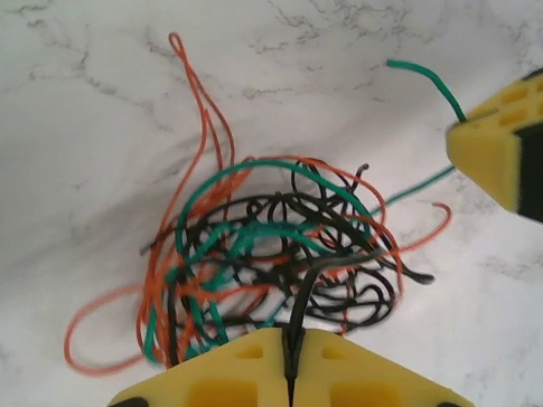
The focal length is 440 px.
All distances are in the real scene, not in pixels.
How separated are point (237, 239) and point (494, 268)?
192 millimetres

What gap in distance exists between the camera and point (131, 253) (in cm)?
19.5

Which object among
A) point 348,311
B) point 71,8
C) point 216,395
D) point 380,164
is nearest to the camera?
point 216,395

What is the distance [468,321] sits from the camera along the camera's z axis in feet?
0.894

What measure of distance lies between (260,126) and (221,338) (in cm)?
11.0

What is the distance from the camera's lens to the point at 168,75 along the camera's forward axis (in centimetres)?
21.8

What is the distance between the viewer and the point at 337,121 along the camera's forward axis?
0.257m

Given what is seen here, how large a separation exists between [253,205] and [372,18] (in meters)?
0.157

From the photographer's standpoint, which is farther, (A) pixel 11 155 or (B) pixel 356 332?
(B) pixel 356 332

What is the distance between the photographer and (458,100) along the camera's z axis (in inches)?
12.11

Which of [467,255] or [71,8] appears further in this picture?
[467,255]

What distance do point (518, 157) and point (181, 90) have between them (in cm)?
15.4

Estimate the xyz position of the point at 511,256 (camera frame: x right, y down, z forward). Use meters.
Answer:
(0.170, 0.038, 0.301)

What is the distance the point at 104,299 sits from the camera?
0.612 ft

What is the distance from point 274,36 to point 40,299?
17.9 cm

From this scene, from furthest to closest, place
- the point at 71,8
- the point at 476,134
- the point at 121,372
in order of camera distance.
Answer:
the point at 71,8 → the point at 121,372 → the point at 476,134

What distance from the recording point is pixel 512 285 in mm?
296

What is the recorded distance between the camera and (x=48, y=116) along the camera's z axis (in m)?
0.192

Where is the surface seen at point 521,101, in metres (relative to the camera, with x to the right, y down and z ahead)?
(0.095, -0.039, 0.163)

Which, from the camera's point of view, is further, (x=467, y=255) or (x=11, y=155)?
(x=467, y=255)

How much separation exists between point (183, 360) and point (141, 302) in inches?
1.23

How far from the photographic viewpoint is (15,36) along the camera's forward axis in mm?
192

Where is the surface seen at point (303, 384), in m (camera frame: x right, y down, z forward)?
(0.005, 0.029, 0.068)
